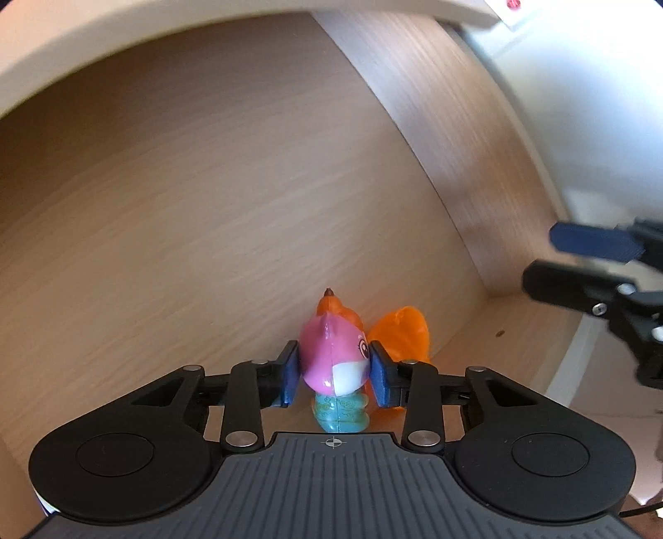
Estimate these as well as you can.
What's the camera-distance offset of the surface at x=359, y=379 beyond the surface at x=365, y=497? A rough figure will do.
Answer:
9 centimeters.
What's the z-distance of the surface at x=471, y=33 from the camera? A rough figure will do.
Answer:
16 centimeters.
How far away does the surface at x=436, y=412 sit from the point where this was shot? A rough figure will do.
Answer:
7 centimeters.
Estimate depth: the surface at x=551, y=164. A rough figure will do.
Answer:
19 centimeters.
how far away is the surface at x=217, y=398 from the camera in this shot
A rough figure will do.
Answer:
9 centimeters.
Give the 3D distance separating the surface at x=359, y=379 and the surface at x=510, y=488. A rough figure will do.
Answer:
9 centimeters.
